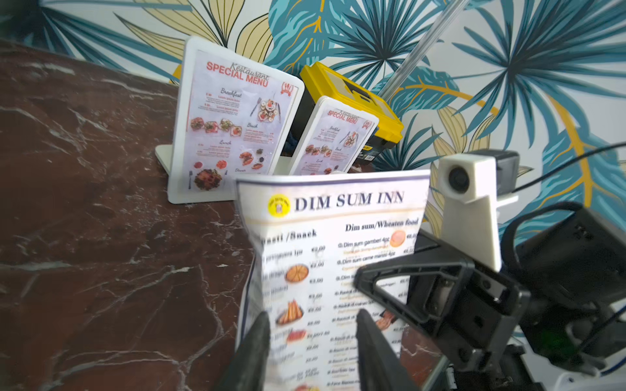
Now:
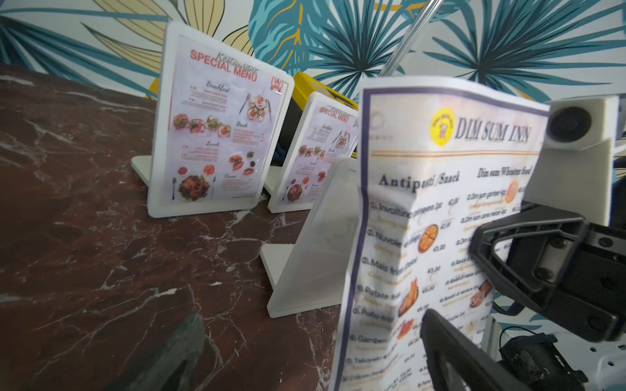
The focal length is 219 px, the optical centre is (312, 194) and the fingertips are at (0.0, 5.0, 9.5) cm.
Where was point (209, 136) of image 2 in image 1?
[222, 135]
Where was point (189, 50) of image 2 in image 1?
[206, 62]
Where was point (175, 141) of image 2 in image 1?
[192, 141]
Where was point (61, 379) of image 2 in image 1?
[102, 329]
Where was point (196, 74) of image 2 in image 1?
[211, 82]
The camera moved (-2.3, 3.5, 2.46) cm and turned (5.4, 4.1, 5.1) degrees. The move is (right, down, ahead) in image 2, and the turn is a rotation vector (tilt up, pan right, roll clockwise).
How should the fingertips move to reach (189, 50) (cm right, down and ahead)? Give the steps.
Match in image 1: (206, 62)
Lens distortion: small
Corrected for the turn = (206, 62) rotated by (-5.4, -4.1, -5.1) degrees = (181, 95)
Parallax in y = 95 - 50 = 45 px
Pixels from centre = 95 - 194 = -99 px
Depth = (focal length * move down - pixels from centre * move ahead) / parallax = (219 * 3.5 - (-99) * 2.46) / 45 = (766.5 - (-243.54)) / 45 = 1010.04 / 45 = 22.4 cm
Right of the camera ~ -12.6 cm
Down from the camera ~ -13.8 cm
Offset = (right, down, depth) - fingertips = (-12.6, -13.8, 22.4) - (0.0, 5.0, 9.5) = (-12.6, -18.8, 12.9) cm
Between the fingers? no
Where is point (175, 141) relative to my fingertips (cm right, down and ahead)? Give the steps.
Match in image 1: (192, 141)
Lens distortion: small
Corrected for the turn = (192, 141) rotated by (-5.4, -4.1, -5.1) degrees = (169, 172)
Parallax in y = 172 - 141 = 31 px
Pixels from centre = 172 - 194 = -22 px
Depth = (focal length * move down - pixels from centre * move ahead) / parallax = (219 * 3.5 - (-22) * 2.46) / 31 = (766.5 - (-54.12)) / 31 = 820.62 / 31 = 26.5 cm
Right of the camera ~ -16.5 cm
Down from the camera ~ -6.0 cm
Offset = (right, down, depth) - fingertips = (-16.5, -6.0, 26.5) - (0.0, 5.0, 9.5) = (-16.5, -11.0, 17.0) cm
Between the fingers? no
